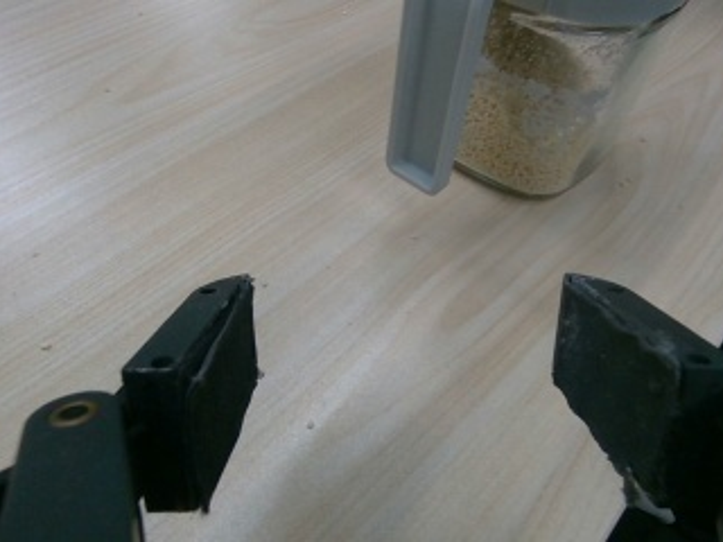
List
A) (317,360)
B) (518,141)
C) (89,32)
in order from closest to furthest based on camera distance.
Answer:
(317,360)
(518,141)
(89,32)

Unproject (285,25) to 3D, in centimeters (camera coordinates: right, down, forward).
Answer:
(-4.1, -13.3, 26.5)

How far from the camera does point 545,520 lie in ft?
0.400

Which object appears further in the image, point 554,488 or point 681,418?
point 554,488

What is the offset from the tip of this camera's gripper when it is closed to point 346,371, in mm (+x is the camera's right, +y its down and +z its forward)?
(-16, 22, 32)

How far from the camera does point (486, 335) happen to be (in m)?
0.153

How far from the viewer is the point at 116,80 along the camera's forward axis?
23.3 centimetres

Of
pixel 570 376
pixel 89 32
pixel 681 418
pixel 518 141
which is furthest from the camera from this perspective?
pixel 89 32

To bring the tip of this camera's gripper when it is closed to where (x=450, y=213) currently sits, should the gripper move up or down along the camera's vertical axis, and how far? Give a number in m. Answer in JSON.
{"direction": "up", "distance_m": 0.029}

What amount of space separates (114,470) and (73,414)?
16 millimetres

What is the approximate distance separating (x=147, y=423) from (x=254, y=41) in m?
0.236

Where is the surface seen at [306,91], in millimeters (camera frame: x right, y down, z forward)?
(-26, -84, 229)

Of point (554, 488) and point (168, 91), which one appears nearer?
point (554, 488)

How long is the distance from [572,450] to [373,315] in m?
0.069

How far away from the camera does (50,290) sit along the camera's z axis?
0.530ft

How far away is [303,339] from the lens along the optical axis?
0.152m

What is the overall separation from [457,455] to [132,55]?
0.240m

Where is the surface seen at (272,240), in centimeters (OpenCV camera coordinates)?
(-3.2, -1.1, 17.5)

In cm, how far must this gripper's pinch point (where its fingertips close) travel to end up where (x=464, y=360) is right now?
4.5

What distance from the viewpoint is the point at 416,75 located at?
13.8 centimetres

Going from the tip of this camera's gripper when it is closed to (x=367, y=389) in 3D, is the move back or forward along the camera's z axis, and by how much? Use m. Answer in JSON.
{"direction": "forward", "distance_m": 0.029}

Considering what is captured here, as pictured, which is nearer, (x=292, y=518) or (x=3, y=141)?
(x=292, y=518)

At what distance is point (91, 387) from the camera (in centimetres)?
14.2

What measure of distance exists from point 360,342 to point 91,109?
0.546ft

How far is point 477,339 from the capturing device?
0.152m

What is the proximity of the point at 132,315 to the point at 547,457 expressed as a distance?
13.1 cm

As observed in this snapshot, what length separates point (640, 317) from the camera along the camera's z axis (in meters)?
0.079
